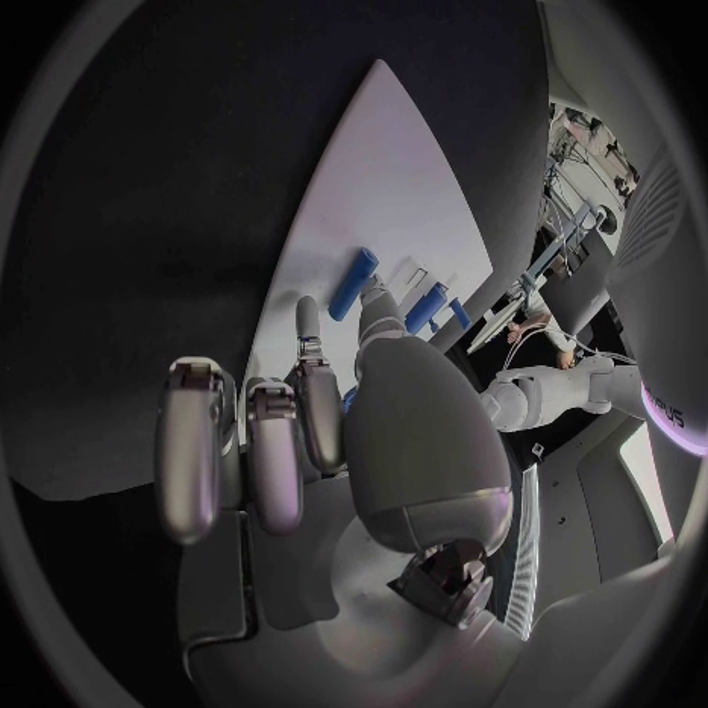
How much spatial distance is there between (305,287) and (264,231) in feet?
0.145

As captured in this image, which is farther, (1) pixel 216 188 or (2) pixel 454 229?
(2) pixel 454 229

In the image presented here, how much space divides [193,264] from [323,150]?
79 millimetres

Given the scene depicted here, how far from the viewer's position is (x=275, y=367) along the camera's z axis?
0.184 metres

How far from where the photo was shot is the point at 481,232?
200 millimetres

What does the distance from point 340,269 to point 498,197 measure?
192 millimetres

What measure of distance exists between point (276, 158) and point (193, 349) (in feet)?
0.375

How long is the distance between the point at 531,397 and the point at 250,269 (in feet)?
1.695

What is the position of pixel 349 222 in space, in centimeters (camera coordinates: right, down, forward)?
(-0.2, -6.2, 11.1)

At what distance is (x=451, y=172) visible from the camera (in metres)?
0.114

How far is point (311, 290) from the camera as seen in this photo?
5.39 inches

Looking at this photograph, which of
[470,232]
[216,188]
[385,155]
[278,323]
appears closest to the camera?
[216,188]

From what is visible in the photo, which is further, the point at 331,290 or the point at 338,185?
the point at 331,290

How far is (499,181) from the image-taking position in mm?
146

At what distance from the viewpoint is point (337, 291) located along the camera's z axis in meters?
0.152

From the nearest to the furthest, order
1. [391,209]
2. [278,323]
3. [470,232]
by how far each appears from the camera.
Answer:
1. [391,209]
2. [278,323]
3. [470,232]

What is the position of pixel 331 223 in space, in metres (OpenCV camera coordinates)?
(-0.013, -0.059, 0.105)

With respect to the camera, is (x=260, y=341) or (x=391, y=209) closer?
(x=391, y=209)

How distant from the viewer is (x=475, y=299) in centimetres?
41.6

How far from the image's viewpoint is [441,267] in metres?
0.207

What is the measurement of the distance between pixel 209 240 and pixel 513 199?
30.8cm

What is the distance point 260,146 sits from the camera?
0.204 ft

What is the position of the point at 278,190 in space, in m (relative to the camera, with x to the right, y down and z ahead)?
(-0.036, -0.063, 0.081)
